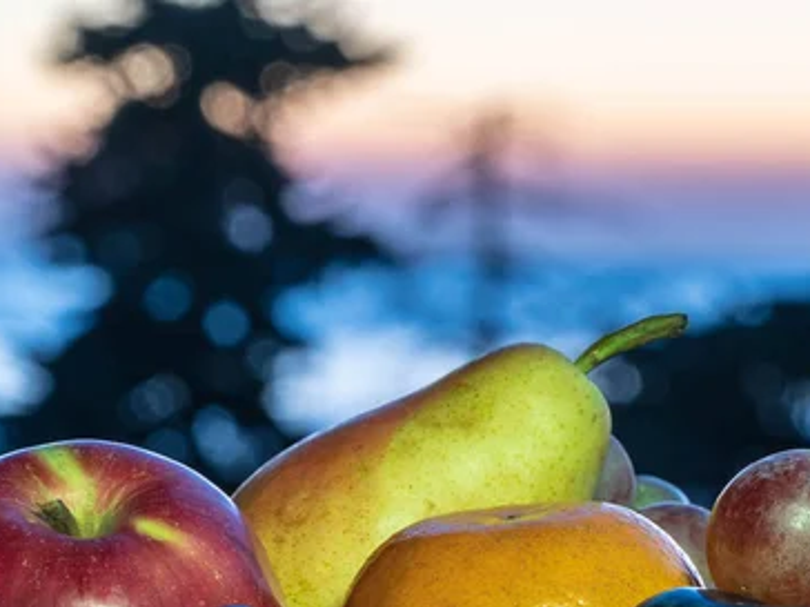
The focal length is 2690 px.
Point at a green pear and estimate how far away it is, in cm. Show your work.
Location: (435, 463)
Opposite edges: (265, 548), (684, 325)
Size in the image = √((684 − 265)² + (548 − 325)²) = 475 px
True size ≈ 10.8 cm
Distance = focal length × true size / size in the image = 2690 × 10.8 / 475 = 61.2 cm
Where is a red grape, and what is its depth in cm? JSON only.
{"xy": [793, 530], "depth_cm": 49.8}
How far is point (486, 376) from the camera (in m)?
0.631
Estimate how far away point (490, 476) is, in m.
0.612
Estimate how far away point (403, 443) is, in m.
0.617
